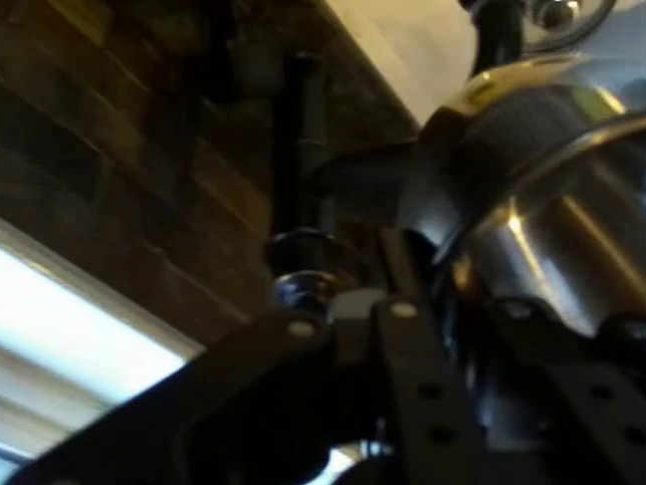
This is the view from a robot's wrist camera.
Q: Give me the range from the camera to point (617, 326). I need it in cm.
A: Close to 12cm.
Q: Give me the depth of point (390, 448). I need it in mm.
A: 92mm or so.
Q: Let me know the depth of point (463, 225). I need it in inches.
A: Around 6in.
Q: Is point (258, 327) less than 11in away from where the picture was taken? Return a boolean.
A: True
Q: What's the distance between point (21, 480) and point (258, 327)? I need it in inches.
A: Approximately 2in.
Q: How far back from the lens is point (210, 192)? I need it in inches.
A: Depth: 24in.
